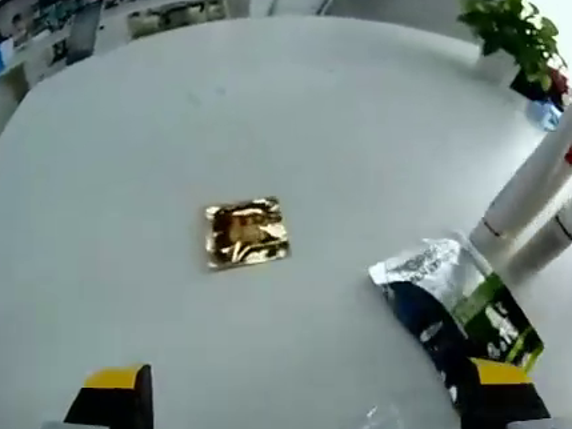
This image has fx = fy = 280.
Question: Find the black-and-green pouch and give the pixel.
Answer: (462, 305)

Question: Give a pixel on the gold sachet, and its distance along the optical axis in mm.
Answer: (247, 233), 219 mm

